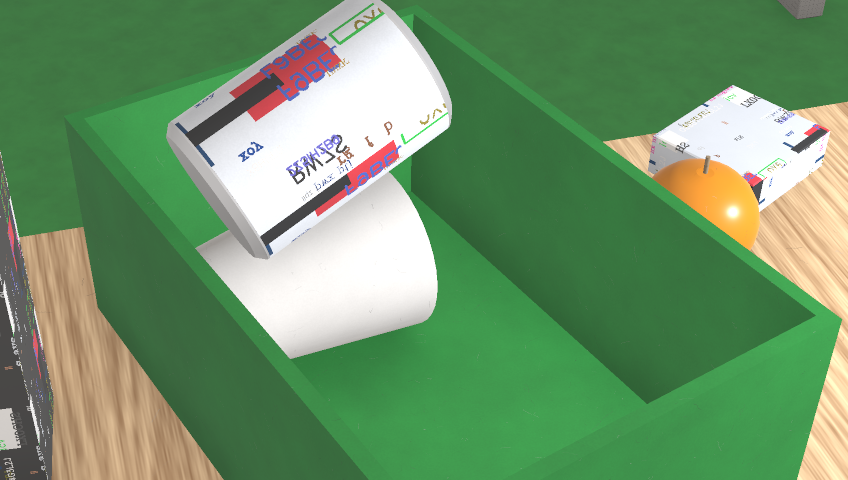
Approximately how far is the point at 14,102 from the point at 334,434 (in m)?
2.015

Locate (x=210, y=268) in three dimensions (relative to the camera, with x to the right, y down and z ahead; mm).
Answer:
(-87, 12, 549)

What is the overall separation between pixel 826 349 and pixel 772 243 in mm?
230

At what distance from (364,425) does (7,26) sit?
6.939 ft

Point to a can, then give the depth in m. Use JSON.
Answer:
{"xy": [312, 124], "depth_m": 0.570}

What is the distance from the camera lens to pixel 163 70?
2441 millimetres

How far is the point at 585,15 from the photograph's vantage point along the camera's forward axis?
2.625 meters

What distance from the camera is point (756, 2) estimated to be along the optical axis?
267.7cm

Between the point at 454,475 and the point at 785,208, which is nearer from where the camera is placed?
the point at 454,475

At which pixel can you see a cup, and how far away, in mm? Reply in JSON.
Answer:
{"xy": [337, 274], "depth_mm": 626}

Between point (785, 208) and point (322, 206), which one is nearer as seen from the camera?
point (322, 206)

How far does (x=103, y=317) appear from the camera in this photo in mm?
703

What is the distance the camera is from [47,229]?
2.075m

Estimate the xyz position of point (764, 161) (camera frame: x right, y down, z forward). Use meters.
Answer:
(0.196, -0.045, 0.777)

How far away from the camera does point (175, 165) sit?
0.679 m

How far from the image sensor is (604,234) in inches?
25.08

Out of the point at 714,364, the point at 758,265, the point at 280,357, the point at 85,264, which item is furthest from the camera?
the point at 85,264

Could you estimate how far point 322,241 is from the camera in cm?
62.8

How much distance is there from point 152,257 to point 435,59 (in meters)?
0.203
